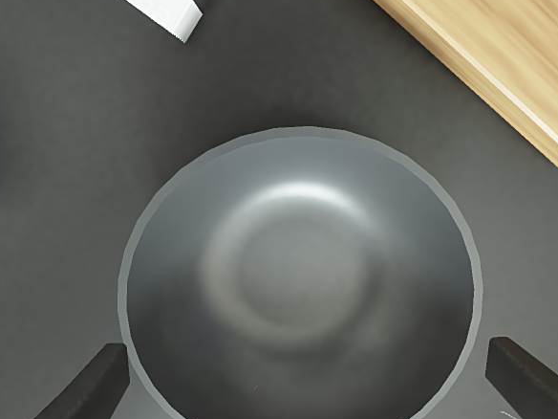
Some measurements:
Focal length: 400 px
30 cm: is the block at [510, 55] farther than that from the camera?
no

What's the camera depth reading for the bowl at [300, 292]? No need to be exact.
17 cm.

Find the depth of the surface at [133, 69]. No need to be exact.
About 16 cm.

Estimate, in the real 3D scene, the distance from the bowl at [300, 292] to the surface at [133, 69]. No need to be exact.
That's roughly 11 cm.

